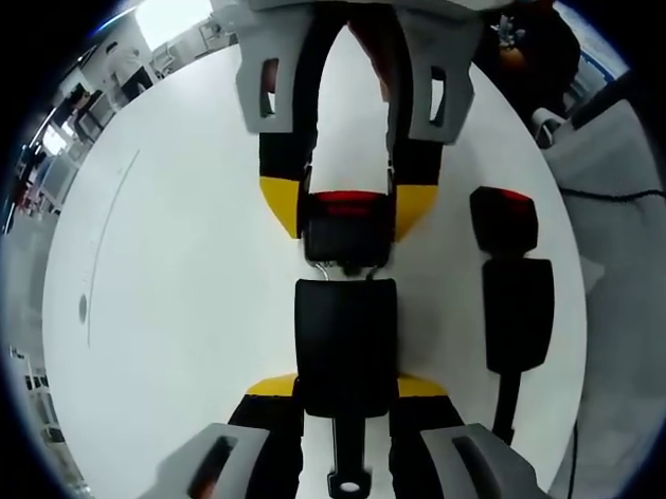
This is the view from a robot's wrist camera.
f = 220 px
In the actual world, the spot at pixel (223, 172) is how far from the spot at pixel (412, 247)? A string stretched from the spot at pixel (223, 172) to the spot at pixel (412, 247) would measure 0.168 m.
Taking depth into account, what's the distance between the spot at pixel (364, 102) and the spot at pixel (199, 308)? In the real scene, the spot at pixel (364, 102) and the spot at pixel (199, 308) are separated by 0.238 m, point to point.
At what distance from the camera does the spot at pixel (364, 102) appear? The distance between the camera and the spot at pixel (364, 102) comes out to 0.193 m.
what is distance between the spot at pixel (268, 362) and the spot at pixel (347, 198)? A straight line from the spot at pixel (268, 362) to the spot at pixel (347, 198) would be 0.110 m long.
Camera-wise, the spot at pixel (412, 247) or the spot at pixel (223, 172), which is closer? Weighing the spot at pixel (412, 247) against the spot at pixel (223, 172) for camera distance, the nearer is the spot at pixel (412, 247).
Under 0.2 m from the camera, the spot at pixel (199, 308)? Yes
